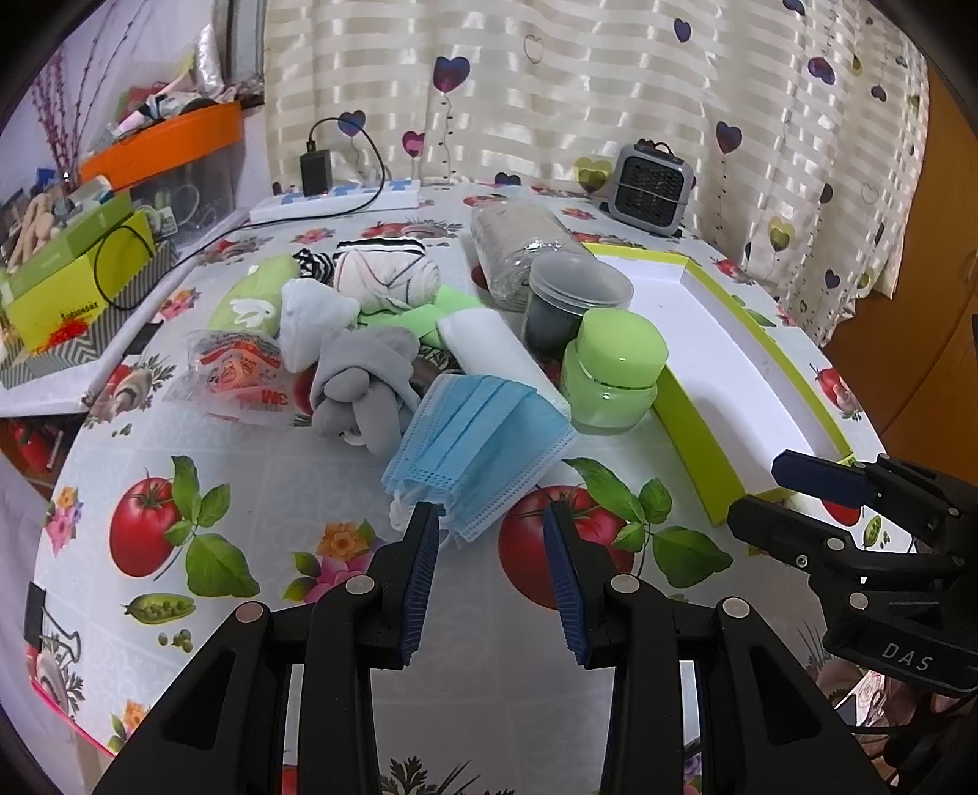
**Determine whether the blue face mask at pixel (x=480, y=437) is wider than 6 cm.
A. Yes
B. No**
A.

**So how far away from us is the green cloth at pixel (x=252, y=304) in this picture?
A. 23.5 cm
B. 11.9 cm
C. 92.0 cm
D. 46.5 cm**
A.

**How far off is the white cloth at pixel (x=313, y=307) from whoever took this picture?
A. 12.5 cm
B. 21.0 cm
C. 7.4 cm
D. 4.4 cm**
B.

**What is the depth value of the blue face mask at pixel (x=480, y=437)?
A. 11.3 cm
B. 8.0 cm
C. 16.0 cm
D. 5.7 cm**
C.

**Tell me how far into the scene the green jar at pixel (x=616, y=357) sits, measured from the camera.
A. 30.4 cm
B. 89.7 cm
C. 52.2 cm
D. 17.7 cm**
D.

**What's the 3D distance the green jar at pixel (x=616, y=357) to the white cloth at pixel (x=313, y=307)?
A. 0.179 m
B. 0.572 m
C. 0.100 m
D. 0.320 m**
A.

